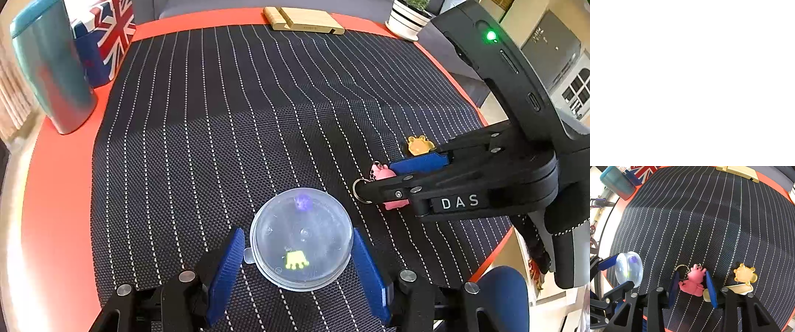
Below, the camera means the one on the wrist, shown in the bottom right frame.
[request] Relative to the camera, is the spot at (757,262) farther off than the spot at (653,220)? Write 1 for yes and 0 for no.
[reply] 0
[request] Which has more distance from the camera: the spot at (696,227) or the pink rubbery pig-shaped keychain at (694,282)?
[reply] The spot at (696,227).
[request] What's the range from the camera to the spot at (753,194)?
[reply] 0.137 meters.
[request] I want to know how far the spot at (751,212) is from the camera.
[reply] 0.130 meters.
[request] Estimate how far from the lens the spot at (691,275) is.
[reply] 0.118 meters.
[request] Measure the straight-line distance from the spot at (696,227) to the pink rubbery pig-shaped keychain at (694,282).
[reply] 0.084 meters.
[request] From the spot at (753,194), how far is the spot at (677,240)?
[reply] 0.203 meters.
